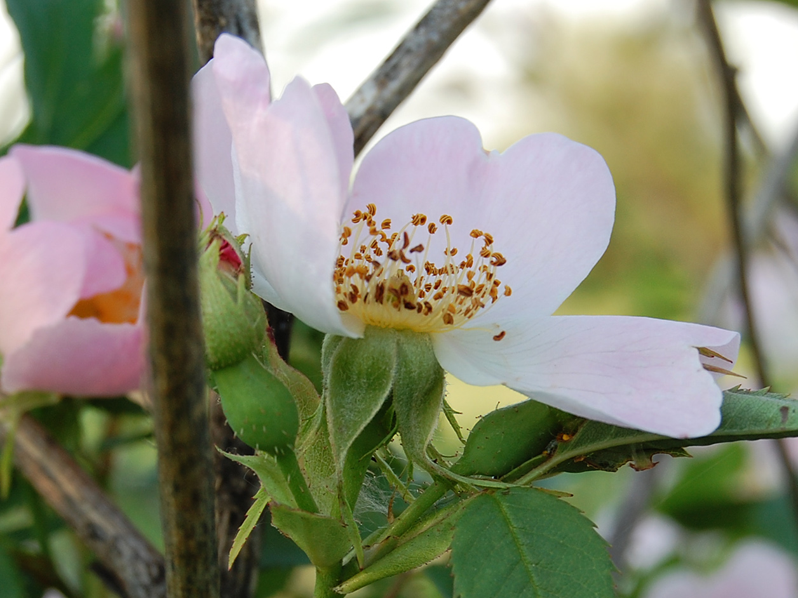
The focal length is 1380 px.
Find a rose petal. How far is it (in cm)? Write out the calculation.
Pixel: (601, 367)
Edges: (433, 346), (718, 388)
Span in pixels = sqrt((718 - 433)^2 + (388 - 346)^2) = 288 px
Actual span: about 2.5 cm
Depth = focal length * actual span / span in pixels = 1380 * 2.5 / 288 = 12.0 cm
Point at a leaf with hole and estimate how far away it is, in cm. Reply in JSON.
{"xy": [537, 593], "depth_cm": 11.7}
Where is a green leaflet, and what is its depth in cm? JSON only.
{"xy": [647, 445], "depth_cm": 12.0}
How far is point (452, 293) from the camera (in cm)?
13.1
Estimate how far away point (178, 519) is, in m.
0.104
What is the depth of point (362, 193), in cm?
13.6
